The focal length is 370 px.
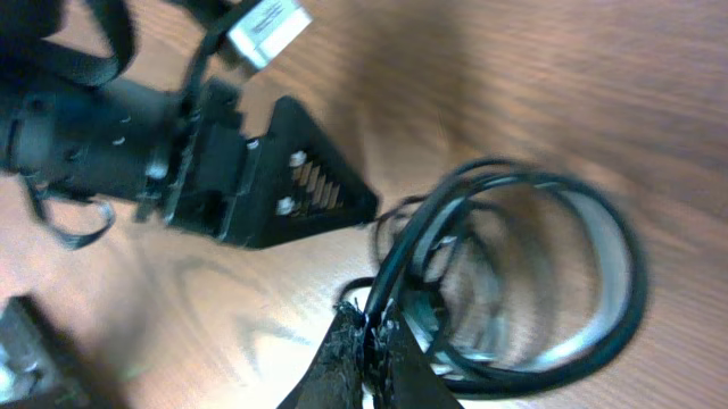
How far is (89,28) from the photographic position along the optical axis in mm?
557

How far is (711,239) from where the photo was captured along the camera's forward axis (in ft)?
0.700

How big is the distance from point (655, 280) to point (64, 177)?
30.9 cm

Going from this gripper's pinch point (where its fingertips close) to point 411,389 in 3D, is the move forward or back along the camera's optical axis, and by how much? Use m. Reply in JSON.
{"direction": "back", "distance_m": 0.035}

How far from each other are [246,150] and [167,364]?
0.323m

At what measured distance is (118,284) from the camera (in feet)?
1.399

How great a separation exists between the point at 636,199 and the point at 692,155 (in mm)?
40

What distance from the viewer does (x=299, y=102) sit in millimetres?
156

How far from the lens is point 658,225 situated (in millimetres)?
225

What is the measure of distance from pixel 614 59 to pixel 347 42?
0.218m

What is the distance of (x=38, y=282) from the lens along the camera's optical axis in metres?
0.498

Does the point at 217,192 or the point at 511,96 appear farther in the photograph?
the point at 511,96

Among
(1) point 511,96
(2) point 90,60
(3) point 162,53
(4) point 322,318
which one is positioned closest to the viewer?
(2) point 90,60

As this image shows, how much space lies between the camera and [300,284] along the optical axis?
12.75 inches

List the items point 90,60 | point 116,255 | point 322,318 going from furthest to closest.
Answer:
point 116,255
point 322,318
point 90,60

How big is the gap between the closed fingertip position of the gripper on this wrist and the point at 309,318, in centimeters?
23.2

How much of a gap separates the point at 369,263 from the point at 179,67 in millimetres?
349

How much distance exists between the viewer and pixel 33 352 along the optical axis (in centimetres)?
42.4

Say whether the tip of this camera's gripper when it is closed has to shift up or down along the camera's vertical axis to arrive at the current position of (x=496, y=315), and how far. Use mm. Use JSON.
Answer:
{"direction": "down", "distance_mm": 43}

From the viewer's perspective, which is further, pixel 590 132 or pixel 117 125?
pixel 590 132

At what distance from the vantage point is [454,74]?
0.980ft

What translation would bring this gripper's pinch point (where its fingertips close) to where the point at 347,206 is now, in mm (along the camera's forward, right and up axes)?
(93, -6, 33)

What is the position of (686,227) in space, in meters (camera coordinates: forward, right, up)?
(0.219, 0.195, -0.015)

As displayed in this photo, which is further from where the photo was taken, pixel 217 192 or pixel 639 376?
pixel 639 376

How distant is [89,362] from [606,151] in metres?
0.558

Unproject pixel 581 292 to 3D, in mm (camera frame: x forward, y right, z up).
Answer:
(236, 142, -58)

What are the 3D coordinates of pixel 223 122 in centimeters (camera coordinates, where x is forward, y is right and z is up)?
(15.0, -5.6, 3.3)
